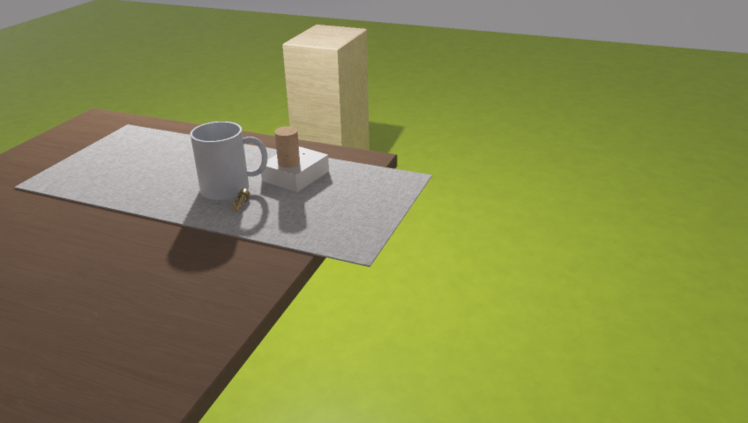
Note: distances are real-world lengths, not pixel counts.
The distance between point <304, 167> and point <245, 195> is 10.9 centimeters.
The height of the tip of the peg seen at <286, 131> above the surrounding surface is 5.8 centimeters.
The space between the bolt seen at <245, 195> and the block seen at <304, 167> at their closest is 5.7 centimeters.
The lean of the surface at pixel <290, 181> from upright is 0 deg.
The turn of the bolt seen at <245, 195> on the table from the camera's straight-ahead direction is 10 deg.
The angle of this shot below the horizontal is 31 deg.
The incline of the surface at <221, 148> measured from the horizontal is 90 deg.
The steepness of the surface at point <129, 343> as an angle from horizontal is 0 deg.
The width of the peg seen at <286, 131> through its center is 3.8 centimeters.
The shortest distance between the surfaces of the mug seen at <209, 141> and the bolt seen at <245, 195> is 0.8 centimeters.
